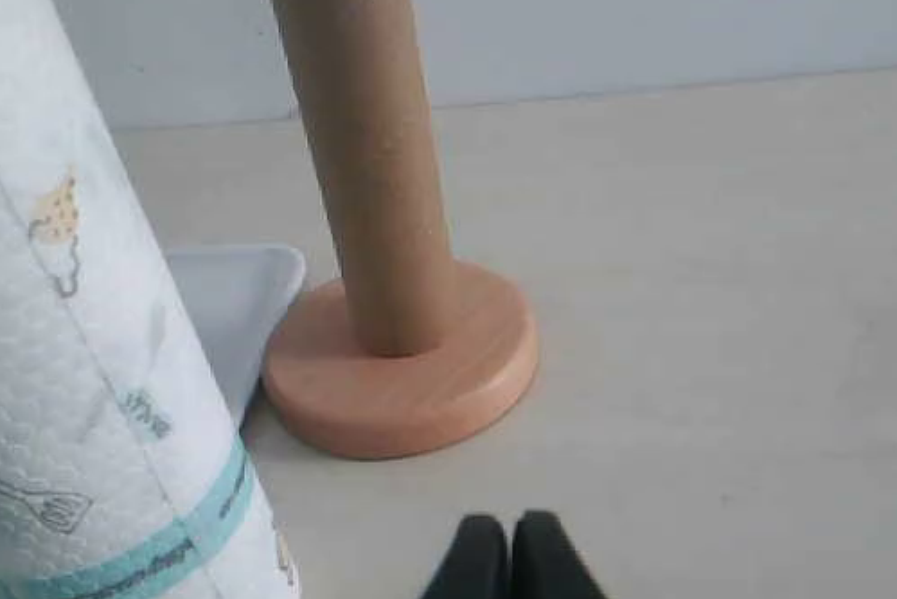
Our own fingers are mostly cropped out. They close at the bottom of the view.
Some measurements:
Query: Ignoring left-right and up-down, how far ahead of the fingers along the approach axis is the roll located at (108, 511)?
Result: 10.9 centimeters
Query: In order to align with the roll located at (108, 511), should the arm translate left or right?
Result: left
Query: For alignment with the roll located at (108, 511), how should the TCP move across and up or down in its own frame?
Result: left by 10.7 centimeters; down by 5.5 centimeters
